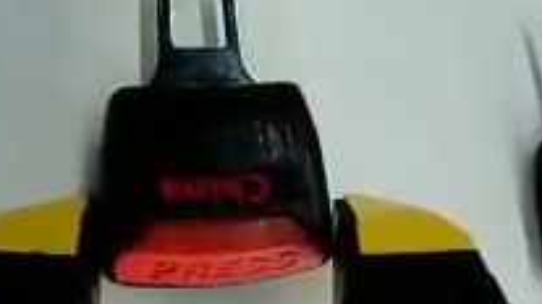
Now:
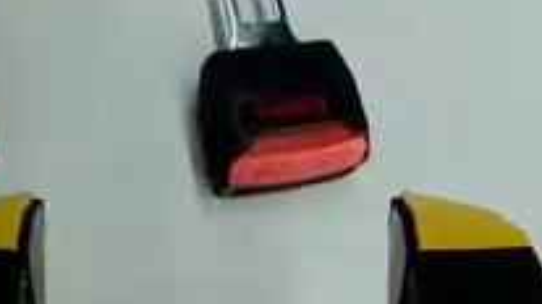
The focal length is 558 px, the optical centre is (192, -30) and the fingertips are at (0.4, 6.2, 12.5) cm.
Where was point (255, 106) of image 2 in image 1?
out of view
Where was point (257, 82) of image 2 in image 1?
out of view
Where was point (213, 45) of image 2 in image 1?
out of view
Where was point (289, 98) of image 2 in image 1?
out of view
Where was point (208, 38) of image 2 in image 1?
[532, 96]
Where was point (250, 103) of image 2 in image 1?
out of view
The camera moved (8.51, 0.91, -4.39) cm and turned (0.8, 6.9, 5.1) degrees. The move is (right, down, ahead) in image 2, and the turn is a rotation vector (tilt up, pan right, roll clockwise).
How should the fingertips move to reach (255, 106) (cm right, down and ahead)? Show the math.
In image 1: out of view, so can't triangulate
Depth by eye: about 16.1 cm
Right of the camera = (x - centre x) * depth / focal length = (255 - 192) * 16.1 / 558 = 1.8 cm
Down from the camera = (y - centre y) * depth / focal length = (106 - (-30)) * 16.1 / 558 = 3.9 cm
Offset = (right, down, depth) - fingertips = (1.8, 3.9, 16.1) - (0.4, 6.2, 12.5) = (1.4, -2.3, 3.6) cm
Between the fingers? no
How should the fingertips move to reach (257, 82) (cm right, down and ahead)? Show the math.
In image 1: out of view, so can't triangulate
Depth by eye: about 16.7 cm
Right of the camera = (x - centre x) * depth / focal length = (257 - 192) * 16.7 / 558 = 1.9 cm
Down from the camera = (y - centre y) * depth / focal length = (82 - (-30)) * 16.7 / 558 = 3.4 cm
Offset = (right, down, depth) - fingertips = (1.9, 3.4, 16.7) - (0.4, 6.2, 12.5) = (1.5, -2.8, 4.2) cm
Between the fingers? no
